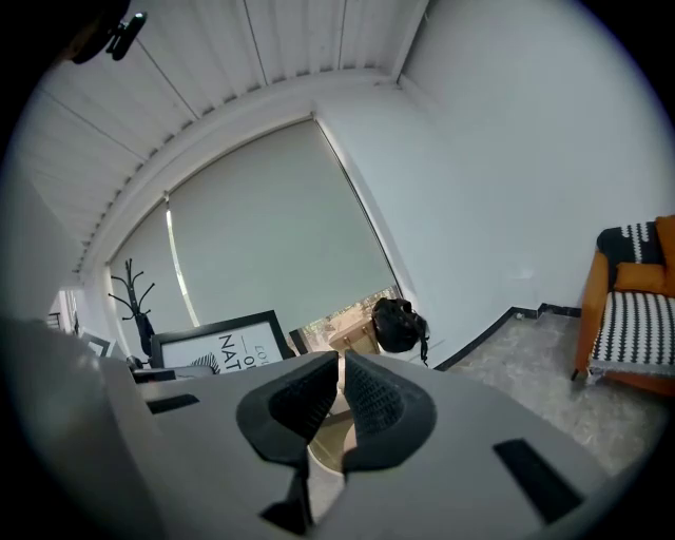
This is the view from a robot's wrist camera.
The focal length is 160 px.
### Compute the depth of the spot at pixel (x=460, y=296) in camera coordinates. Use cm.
109.0 cm

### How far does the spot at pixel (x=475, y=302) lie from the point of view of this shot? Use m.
1.102 m

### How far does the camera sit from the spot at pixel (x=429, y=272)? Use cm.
107.5 cm

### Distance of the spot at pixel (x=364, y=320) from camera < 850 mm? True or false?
false

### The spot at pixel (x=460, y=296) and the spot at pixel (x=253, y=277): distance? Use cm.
166.8 cm

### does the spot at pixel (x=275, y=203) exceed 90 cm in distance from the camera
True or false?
true

